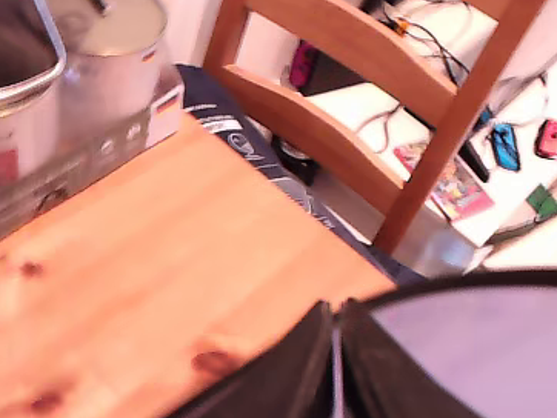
Q1. Which is at less depth: the spot at pixel <65, 258> or the spot at pixel <357, 391>? Reply in plain English.
A1. The spot at pixel <357, 391> is the nearer one.

Q2. Which is at less depth: the spot at pixel <194, 331> or the spot at pixel <239, 5>? Reply in plain English.
A2. The spot at pixel <194, 331> is the nearer one.

Q3. what is distance of the spot at pixel <171, 312> to the camera
Measure in centimeters. Roughly is fine. Reply in plain English.
A3. The camera is 52 cm from the spot at pixel <171, 312>.

Q4. What's the distance from my viewpoint to the spot at pixel <220, 269> (centimeters)? Roughly is fine. Reply in plain English.
A4. It's about 55 cm away.

Q5. Estimate the distance from the camera to the spot at pixel <91, 358>. Measure in centimeters. Roughly is fine. Reply in plain English.
A5. That's 48 cm.

Q6. Based on this photo, what's the distance between the spot at pixel <194, 331> and the spot at pixel <91, 358> (centimeters)? Roughly is fine. Reply in plain English.
A6. Close to 7 cm.

